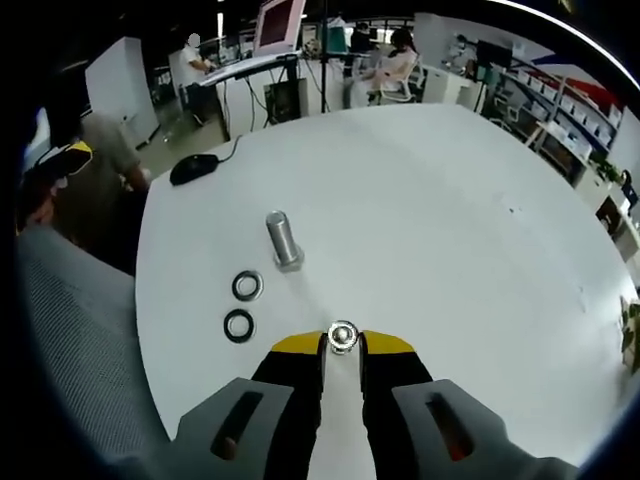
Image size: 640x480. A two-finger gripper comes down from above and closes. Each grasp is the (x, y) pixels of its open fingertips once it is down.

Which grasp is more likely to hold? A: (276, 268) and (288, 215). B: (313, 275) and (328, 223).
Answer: A

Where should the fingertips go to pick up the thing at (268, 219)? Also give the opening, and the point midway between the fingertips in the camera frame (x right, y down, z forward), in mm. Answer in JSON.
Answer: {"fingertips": [[272, 265], [294, 217]], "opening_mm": 58, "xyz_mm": [-49, 3, 195]}

